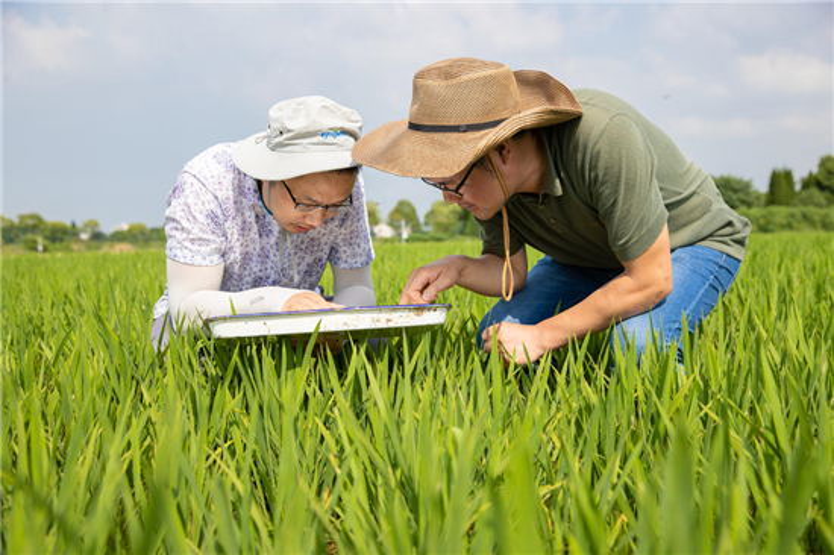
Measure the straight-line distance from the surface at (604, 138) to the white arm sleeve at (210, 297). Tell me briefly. About 0.84 m apart.
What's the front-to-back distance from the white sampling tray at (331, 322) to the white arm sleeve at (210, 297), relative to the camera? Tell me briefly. My estimate is 0.28 m.
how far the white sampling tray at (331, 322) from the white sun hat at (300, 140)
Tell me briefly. It's about 0.46 m.
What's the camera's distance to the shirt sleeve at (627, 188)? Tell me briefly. It's roughly 1.44 m from the lens.
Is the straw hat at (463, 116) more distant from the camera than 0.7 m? Yes
